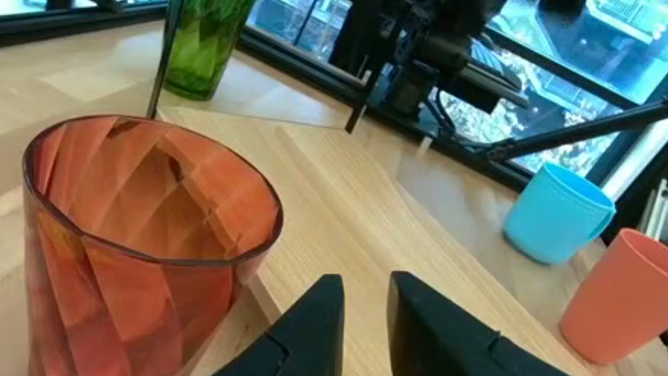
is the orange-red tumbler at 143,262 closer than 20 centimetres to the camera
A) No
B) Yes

B

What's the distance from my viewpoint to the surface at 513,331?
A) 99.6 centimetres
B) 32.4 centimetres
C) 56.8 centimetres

B

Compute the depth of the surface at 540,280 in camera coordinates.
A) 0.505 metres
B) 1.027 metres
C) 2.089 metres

A

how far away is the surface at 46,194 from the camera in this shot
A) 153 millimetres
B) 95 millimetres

A

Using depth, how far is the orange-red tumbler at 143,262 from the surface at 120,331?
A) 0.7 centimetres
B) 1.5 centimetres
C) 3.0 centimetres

C

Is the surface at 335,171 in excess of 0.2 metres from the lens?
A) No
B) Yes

B

